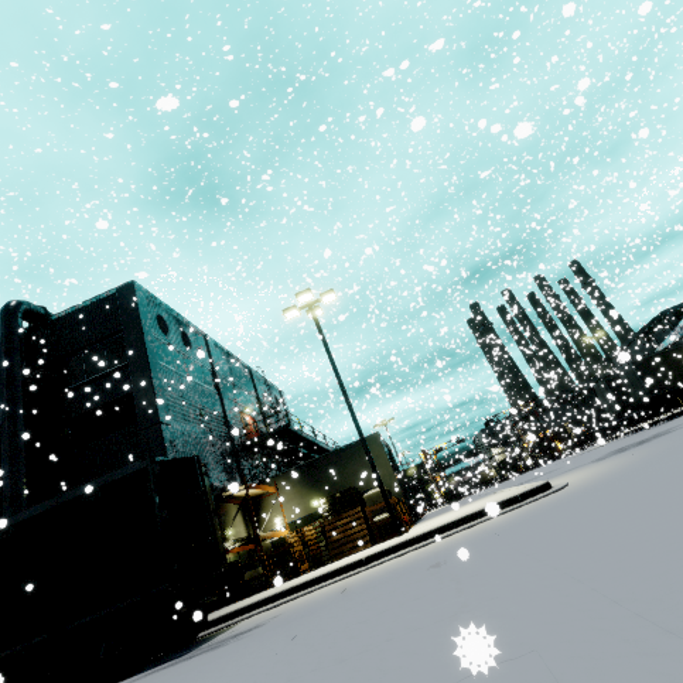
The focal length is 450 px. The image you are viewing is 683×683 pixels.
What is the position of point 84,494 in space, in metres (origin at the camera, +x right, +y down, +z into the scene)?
(-6.02, 3.52, 10.62)

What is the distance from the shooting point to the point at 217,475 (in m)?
23.3

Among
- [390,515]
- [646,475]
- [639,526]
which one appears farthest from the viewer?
[390,515]

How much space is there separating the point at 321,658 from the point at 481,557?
9.17ft

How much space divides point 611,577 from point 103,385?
854 inches

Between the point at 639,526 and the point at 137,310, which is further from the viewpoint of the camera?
the point at 137,310

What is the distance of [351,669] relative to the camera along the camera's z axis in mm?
3388

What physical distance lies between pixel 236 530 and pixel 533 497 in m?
16.0

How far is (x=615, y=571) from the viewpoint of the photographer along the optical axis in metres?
3.14

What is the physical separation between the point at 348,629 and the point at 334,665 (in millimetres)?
1261

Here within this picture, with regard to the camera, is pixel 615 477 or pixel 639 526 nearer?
pixel 639 526

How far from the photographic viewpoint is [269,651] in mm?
5577

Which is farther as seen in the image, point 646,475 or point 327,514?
point 327,514

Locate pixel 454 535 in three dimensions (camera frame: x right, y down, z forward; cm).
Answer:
(267, 460, 1134)

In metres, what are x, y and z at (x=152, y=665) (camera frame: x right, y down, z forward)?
(-4.05, 6.81, 9.99)

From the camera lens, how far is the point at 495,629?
297 cm

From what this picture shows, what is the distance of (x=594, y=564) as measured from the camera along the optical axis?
11.5 feet

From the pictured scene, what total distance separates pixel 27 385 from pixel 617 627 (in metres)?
25.4

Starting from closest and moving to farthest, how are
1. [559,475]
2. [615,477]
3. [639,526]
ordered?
1. [639,526]
2. [615,477]
3. [559,475]

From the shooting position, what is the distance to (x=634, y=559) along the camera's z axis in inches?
128

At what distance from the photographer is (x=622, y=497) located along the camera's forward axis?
20.7 feet

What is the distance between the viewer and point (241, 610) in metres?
12.3

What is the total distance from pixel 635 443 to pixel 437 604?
2008 centimetres
